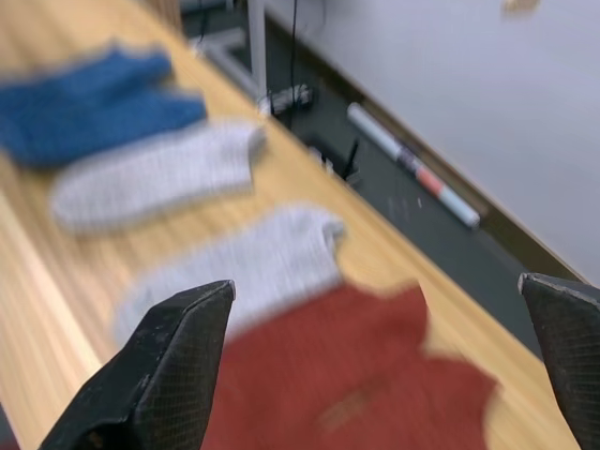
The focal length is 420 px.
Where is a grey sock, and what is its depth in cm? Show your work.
Position in the image: (118, 188)
Edge pixels: (51, 207), (263, 143)
Apparent span = √((263 − 51)² + (207 − 143)²) = 221 px
Actual span ≈ 19.8 cm
Depth = focal length × actual span / apparent span = 420 × 19.8 / 221 = 37.6 cm
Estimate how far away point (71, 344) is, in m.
0.281
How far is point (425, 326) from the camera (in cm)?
31.1
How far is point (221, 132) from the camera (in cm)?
42.8
